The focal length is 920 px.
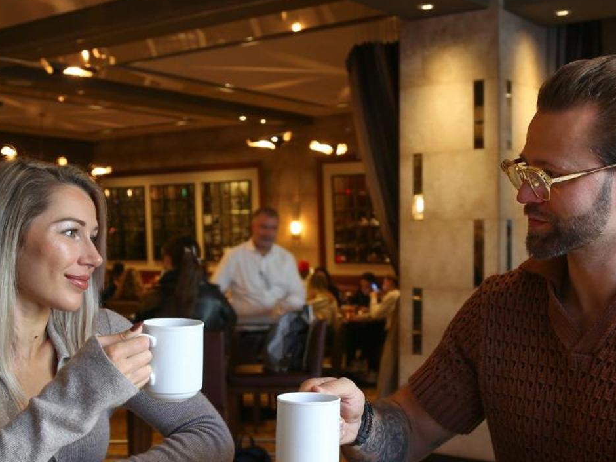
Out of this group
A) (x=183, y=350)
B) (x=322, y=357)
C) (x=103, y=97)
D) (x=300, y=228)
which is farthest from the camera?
(x=300, y=228)

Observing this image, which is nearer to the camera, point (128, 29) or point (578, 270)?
point (578, 270)

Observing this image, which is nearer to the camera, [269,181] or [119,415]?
[119,415]

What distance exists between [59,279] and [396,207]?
4696 millimetres

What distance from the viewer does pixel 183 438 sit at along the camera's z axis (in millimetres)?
1865

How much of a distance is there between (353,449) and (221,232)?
1272cm

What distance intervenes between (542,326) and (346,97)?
9.42 m

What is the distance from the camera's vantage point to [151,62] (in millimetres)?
8998

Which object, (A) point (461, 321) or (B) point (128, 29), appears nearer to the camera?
(A) point (461, 321)

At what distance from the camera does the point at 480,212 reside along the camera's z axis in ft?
18.9

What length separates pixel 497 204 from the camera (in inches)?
225

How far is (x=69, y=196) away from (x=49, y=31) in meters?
6.20

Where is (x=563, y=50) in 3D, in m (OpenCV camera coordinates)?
(1.74, -1.22, 6.28)

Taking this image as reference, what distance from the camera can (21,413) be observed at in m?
1.45

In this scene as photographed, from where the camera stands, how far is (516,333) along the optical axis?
6.10ft

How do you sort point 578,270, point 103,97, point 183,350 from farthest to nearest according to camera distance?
point 103,97 > point 578,270 > point 183,350

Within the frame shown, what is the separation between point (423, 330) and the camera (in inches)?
236

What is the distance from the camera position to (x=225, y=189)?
14.3 m

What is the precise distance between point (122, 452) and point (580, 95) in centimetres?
481

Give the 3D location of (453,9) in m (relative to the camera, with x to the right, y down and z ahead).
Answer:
(0.91, -1.39, 5.81)

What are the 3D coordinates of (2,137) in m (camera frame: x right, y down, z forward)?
(-4.97, -1.51, 14.89)

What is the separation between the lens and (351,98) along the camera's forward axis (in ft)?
21.5

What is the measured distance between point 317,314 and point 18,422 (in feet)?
22.0
